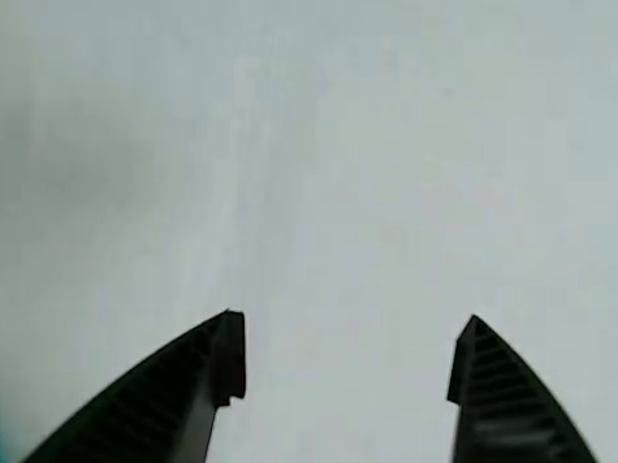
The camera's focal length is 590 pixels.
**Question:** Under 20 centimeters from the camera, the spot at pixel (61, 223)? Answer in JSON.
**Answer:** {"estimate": false}

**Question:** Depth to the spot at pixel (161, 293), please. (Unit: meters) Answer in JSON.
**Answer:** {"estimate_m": 0.259}

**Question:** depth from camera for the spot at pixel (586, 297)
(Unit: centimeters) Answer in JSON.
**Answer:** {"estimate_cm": 27.3}

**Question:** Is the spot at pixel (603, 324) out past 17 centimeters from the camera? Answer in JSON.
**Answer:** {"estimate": true}

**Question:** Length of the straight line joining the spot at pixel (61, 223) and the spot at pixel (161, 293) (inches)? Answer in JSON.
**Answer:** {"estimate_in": 2.2}

